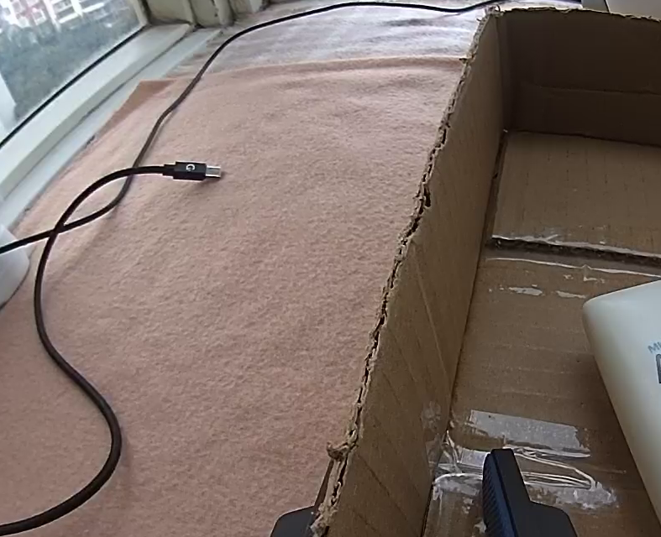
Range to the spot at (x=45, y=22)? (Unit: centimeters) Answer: 35.1 cm
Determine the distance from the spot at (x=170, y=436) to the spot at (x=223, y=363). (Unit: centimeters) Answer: 3.1 cm
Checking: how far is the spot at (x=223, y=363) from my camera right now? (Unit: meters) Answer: 0.174 m
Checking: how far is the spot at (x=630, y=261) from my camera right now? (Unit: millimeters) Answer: 156 mm
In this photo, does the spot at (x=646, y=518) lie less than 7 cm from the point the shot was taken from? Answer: no
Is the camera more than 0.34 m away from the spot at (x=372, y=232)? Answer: no
